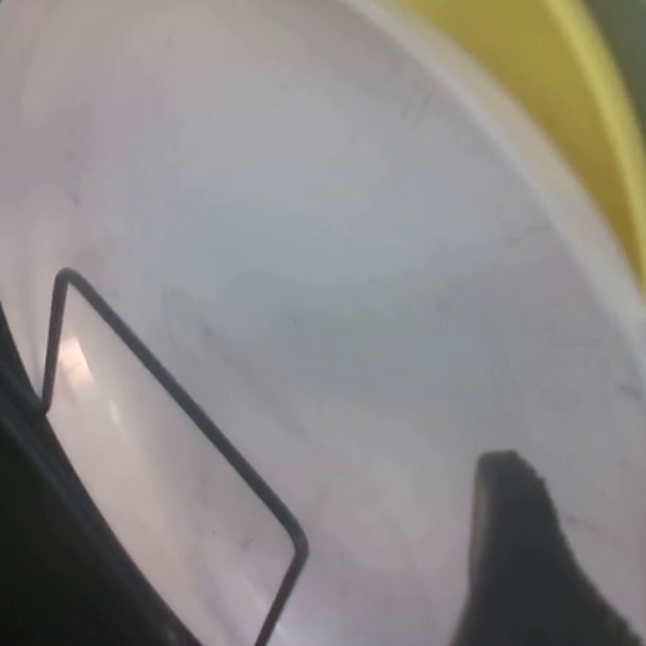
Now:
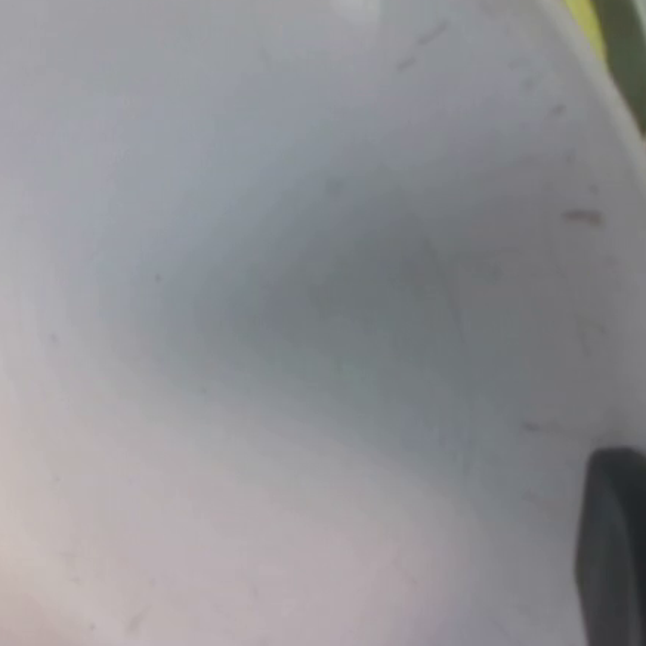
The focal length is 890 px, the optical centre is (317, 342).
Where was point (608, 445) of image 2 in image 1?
moved
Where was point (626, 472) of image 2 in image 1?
on the gripper
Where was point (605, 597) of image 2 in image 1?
on the gripper
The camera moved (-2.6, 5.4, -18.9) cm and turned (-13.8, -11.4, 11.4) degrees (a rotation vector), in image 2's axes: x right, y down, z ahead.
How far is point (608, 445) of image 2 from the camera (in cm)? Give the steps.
In image 1: it moved, so can't triangulate
Depth ≈ 12.9 cm
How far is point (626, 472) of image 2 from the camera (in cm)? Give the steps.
In image 1: it moves with the camera, so can't triangulate
Depth ≈ 10.6 cm
